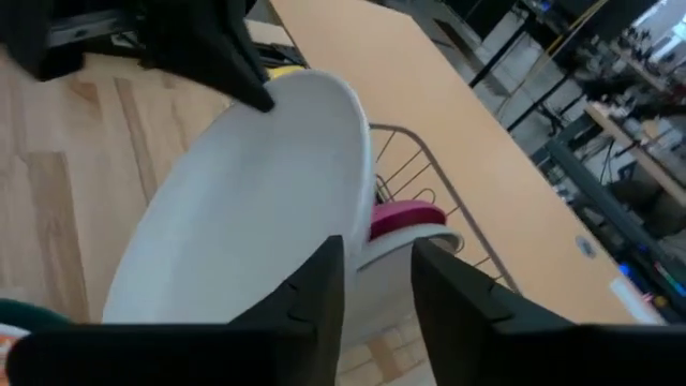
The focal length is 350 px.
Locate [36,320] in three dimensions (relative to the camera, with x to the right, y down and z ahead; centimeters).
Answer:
(-25.9, 10.4, 28.7)

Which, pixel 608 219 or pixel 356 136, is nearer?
pixel 356 136

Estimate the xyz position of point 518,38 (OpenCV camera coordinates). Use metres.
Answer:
(1.252, -1.159, 2.543)

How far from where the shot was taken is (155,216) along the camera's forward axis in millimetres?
217

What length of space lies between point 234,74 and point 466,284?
0.635 feet

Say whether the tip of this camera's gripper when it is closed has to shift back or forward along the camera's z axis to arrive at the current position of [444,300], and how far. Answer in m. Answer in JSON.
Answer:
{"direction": "back", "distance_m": 0.032}

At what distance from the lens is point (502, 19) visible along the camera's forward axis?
4.339m

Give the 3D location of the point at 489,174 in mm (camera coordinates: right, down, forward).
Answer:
(382, -57, 941)

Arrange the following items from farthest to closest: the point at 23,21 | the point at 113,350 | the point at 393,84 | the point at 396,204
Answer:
the point at 393,84 > the point at 396,204 > the point at 23,21 > the point at 113,350

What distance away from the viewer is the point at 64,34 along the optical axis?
0.159 meters

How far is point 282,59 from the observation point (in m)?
0.722

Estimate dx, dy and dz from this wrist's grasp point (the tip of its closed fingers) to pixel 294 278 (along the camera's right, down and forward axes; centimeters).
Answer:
(-2.2, 0.0, -3.3)

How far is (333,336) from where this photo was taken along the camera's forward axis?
0.254ft

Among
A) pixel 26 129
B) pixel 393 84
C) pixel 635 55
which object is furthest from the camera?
pixel 635 55

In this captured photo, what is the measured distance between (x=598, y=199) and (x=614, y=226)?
0.187 metres

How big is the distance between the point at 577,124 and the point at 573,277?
5.834 ft

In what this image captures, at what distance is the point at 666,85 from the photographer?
3385 millimetres

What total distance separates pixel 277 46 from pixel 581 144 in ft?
7.783

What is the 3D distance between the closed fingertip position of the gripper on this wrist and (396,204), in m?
0.240

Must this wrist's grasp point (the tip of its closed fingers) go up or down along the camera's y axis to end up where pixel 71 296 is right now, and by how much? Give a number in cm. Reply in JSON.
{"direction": "down", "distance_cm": 7.9}

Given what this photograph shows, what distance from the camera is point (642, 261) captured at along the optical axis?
5.826 ft

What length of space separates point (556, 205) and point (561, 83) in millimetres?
1851

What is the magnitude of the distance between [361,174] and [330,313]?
2.77 inches

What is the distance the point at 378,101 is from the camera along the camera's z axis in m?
0.871

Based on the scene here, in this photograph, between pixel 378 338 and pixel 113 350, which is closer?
pixel 113 350

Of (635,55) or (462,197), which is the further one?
(635,55)

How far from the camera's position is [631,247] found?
1.844 meters
